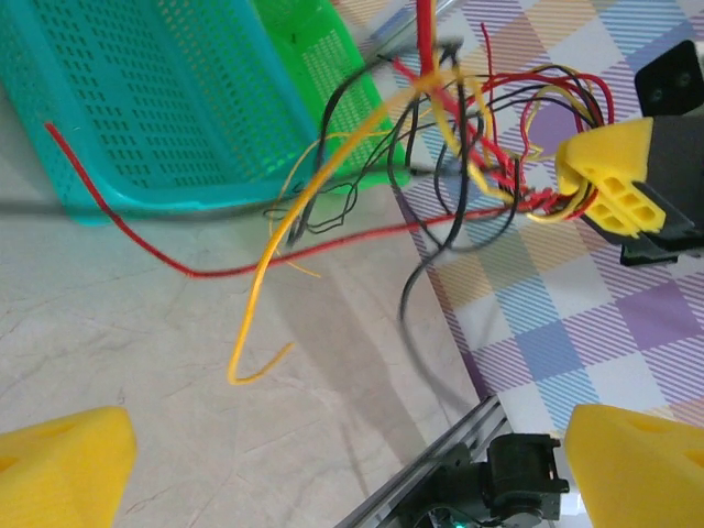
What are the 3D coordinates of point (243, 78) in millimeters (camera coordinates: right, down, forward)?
(-110, -202, 464)

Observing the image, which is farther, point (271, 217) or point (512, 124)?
point (512, 124)

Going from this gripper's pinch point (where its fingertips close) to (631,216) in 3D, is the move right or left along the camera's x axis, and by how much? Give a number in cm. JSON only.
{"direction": "right", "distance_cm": 15.0}

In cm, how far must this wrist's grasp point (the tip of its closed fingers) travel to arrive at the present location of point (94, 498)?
5.0

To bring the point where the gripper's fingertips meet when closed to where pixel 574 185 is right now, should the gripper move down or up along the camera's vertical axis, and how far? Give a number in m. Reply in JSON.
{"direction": "up", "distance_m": 0.078}

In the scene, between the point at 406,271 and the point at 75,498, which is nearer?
the point at 75,498

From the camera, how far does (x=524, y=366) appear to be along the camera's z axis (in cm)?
78.5

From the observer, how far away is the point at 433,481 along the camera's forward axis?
20.46 inches

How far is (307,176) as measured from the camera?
0.420 metres

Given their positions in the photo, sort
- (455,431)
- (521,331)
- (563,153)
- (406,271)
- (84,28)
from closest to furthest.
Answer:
(563,153) → (84,28) → (455,431) → (406,271) → (521,331)

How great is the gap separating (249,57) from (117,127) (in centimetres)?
15.8

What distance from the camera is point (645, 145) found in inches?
8.16

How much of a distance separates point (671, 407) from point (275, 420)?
2.099ft

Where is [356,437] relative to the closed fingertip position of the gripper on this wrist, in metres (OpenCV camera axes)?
(0.011, 0.151, 0.374)

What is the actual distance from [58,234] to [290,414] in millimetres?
248

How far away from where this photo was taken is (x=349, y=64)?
2.305 feet

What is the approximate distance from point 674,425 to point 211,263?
38.7cm

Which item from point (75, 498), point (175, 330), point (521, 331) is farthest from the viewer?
point (521, 331)

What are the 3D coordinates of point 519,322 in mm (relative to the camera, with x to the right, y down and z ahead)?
(318, 105, 787)

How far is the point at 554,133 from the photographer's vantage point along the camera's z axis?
2.456 feet

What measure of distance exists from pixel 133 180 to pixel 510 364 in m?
0.696

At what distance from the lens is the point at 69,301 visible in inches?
11.80

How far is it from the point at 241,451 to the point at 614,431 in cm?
33.1

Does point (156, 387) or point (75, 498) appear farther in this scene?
point (156, 387)

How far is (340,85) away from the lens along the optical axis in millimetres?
670

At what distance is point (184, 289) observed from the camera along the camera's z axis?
0.377 metres

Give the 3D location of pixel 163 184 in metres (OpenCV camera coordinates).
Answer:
(-0.171, -0.076, 0.402)
